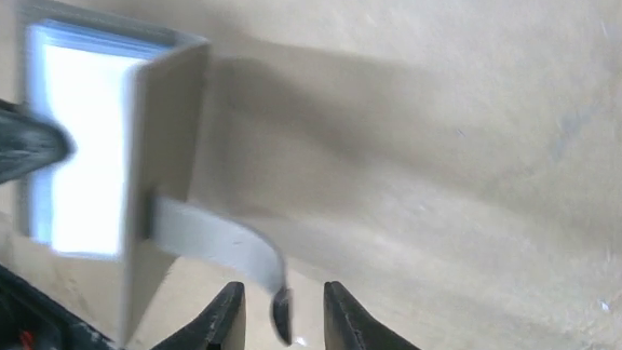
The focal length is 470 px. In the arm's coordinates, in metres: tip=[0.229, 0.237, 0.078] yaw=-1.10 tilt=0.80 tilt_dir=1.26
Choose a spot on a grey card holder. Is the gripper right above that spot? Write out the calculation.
Grey card holder: at (112, 69)
Going straight down, the gripper lands at: (383, 228)
Offset right in the picture ≈ -0.091 m
Offset up in the picture ≈ 0.065 m
Picture right, in the arm's axes = (cos(yaw), sin(yaw)) = (cos(-1.10), sin(-1.10)) = (0.454, -0.891)
Picture up, in the arm's axes = (-sin(yaw), cos(yaw)) = (0.891, 0.454)
Move = offset right · picture right + offset up · picture up = -0.091 · (0.454, -0.891) + 0.065 · (0.891, 0.454) = (0.017, 0.111) m
New position = tip + move = (0.229, 0.237) + (0.017, 0.111) = (0.246, 0.348) m
Distance to move = √(0.017² + 0.111²) = 0.112 m
Lined up (within 0.02 m)? 0.112 ≥ 0.02, so no
